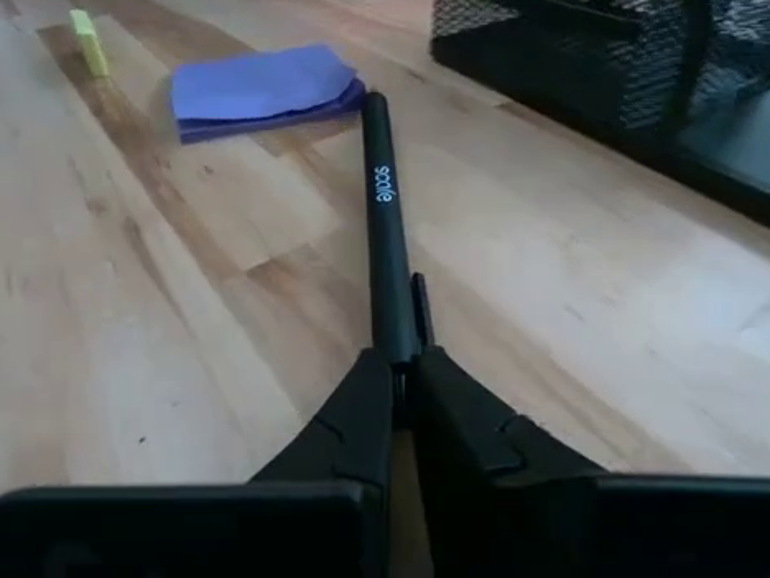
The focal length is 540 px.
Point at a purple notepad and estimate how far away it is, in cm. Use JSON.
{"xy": [260, 91], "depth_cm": 21.4}
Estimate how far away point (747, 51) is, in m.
0.190
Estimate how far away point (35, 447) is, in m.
0.107
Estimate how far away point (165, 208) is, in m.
0.166
